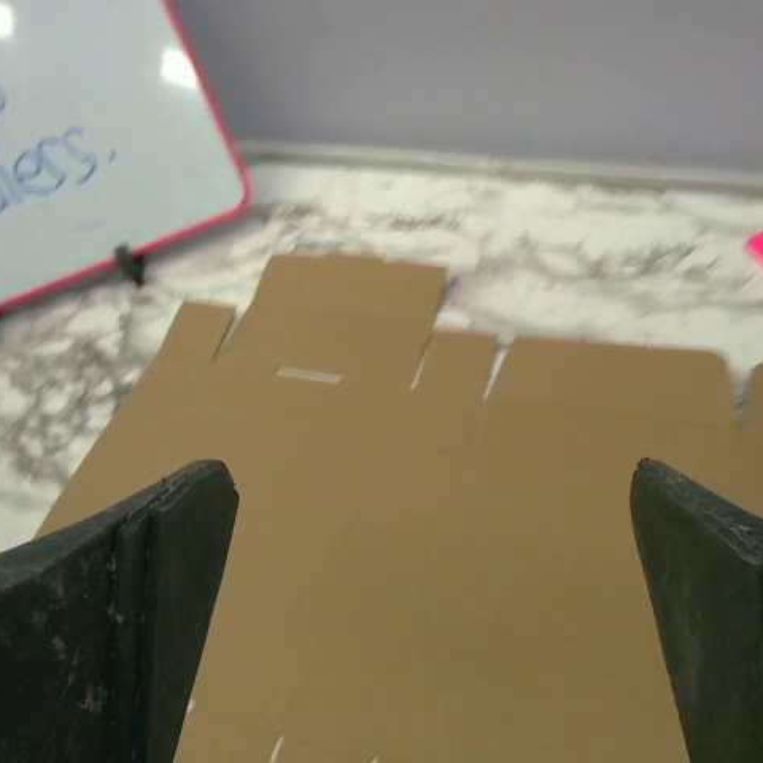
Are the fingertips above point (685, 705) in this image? Yes.
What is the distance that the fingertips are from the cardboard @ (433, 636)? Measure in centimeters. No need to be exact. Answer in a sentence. I'd put it at 31 centimeters.
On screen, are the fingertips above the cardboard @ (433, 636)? Yes.
